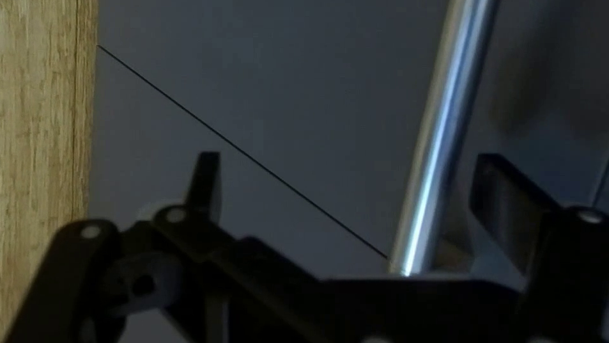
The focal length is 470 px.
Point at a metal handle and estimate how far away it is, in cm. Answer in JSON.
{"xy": [445, 137], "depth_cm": 15.9}
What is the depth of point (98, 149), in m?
0.65
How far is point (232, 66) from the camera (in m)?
0.34
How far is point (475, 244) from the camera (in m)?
0.19
